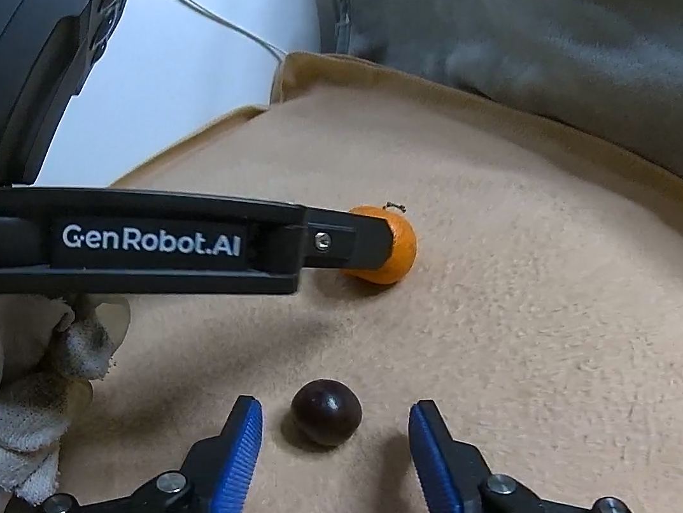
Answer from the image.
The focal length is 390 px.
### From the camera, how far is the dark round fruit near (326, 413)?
Roughly 12.6 cm.

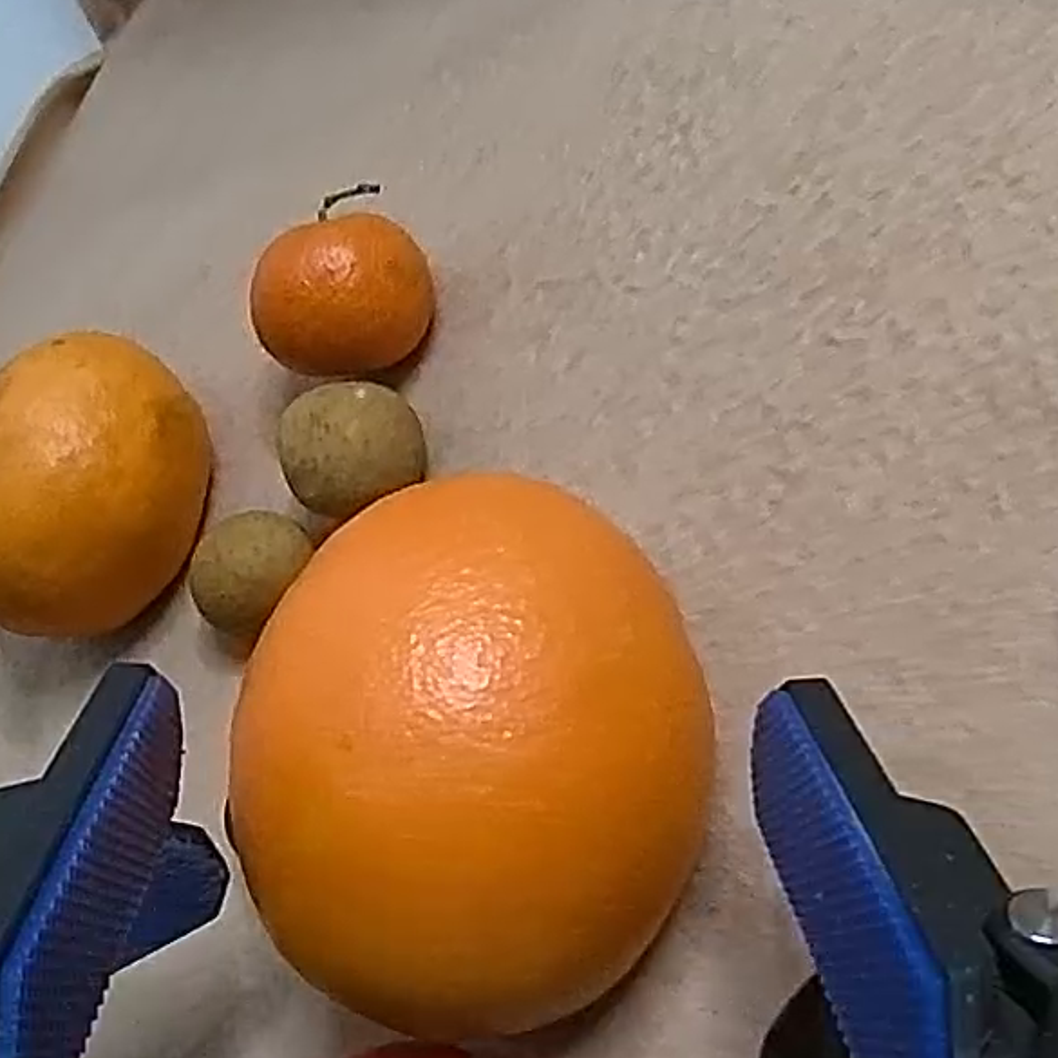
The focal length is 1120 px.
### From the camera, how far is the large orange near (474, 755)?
Roughly 11.8 cm.

